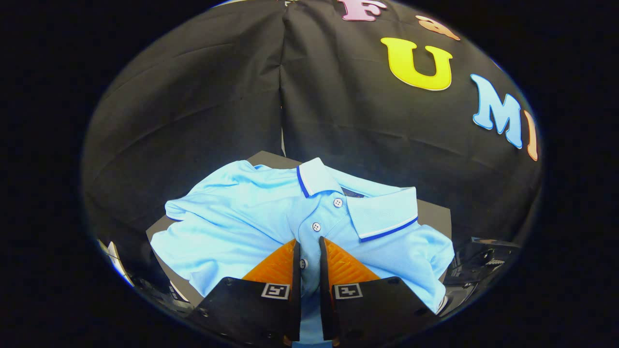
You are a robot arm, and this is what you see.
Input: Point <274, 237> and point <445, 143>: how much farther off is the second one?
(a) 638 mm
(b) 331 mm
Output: (b)
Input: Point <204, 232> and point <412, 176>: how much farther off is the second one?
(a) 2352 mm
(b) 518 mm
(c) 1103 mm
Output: (b)
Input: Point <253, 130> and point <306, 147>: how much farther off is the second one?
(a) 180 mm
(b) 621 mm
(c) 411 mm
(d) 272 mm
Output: (a)
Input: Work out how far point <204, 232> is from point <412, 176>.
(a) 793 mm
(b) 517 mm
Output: (a)
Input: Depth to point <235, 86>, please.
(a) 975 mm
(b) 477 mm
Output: (b)
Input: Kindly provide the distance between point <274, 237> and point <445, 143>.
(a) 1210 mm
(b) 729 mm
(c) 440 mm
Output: (b)
